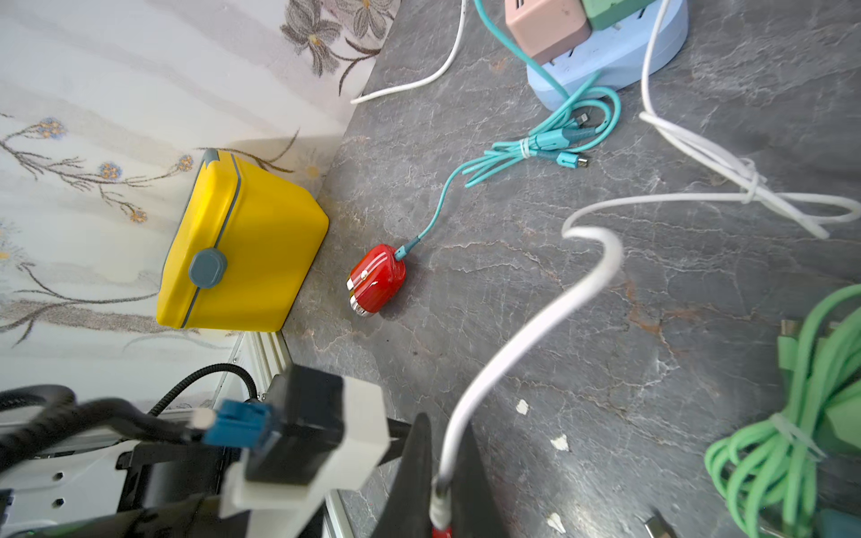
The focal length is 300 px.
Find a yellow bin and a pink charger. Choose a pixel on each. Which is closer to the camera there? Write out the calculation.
Yellow bin: pixel (255, 223), depth ≈ 40.1 cm
Pink charger: pixel (548, 25), depth ≈ 19.1 cm
Depths: 19.1 < 40.1
Closer to the camera: pink charger
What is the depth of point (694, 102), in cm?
18.0
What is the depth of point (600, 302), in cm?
18.9
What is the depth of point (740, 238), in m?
0.153
